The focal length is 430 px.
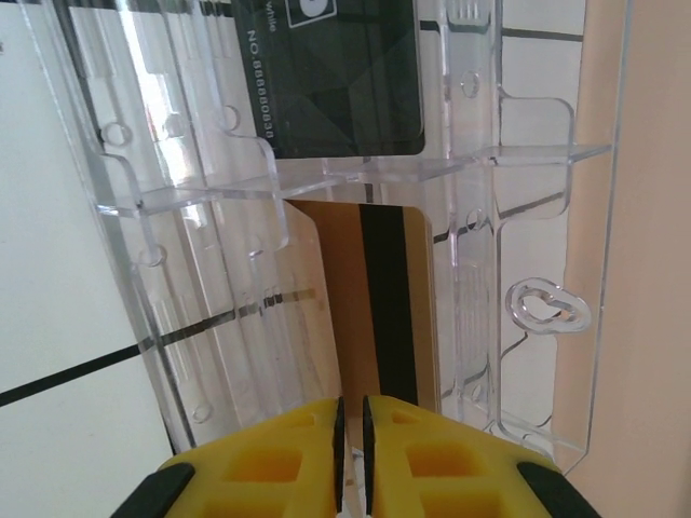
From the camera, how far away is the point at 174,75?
0.12 m

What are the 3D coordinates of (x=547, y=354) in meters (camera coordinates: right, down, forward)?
(0.162, 0.073, 0.340)

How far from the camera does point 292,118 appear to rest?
110mm

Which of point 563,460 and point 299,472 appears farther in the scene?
point 563,460

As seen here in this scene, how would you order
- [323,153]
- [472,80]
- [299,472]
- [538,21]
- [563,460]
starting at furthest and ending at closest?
1. [563,460]
2. [538,21]
3. [472,80]
4. [323,153]
5. [299,472]

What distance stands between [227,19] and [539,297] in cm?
26.3

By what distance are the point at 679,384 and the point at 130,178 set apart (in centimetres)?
38.9

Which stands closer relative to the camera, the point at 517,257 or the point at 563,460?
the point at 517,257

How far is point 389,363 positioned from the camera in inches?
4.65

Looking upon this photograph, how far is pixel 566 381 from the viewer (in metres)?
0.37

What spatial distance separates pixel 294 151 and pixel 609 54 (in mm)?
282

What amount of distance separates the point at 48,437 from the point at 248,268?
0.257ft

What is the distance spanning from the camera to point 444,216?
8.60 inches

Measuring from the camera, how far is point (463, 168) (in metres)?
0.21

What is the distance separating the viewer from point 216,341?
5.99 inches

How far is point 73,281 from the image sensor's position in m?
0.12

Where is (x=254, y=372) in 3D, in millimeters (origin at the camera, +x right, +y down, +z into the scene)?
(-35, 42, 165)

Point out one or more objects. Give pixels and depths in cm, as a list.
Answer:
- gold card (362,291): 11.5 cm
